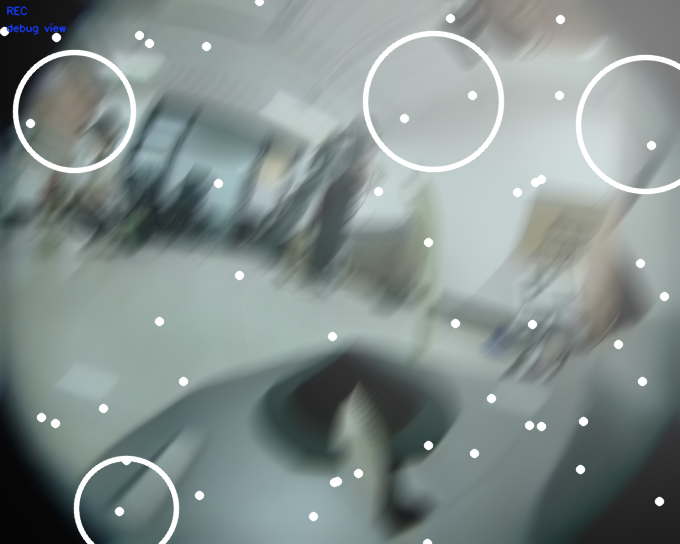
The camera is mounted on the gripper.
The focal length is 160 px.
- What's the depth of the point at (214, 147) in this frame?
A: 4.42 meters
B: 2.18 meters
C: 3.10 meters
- B
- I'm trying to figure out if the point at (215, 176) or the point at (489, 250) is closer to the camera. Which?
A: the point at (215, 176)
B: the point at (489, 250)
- B
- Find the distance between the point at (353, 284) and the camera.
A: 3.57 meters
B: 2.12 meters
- B
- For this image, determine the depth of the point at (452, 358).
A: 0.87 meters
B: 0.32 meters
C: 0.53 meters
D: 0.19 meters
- C
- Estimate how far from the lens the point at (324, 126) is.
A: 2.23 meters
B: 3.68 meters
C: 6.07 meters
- A
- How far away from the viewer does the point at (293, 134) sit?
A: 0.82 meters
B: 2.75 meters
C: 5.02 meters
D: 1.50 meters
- B
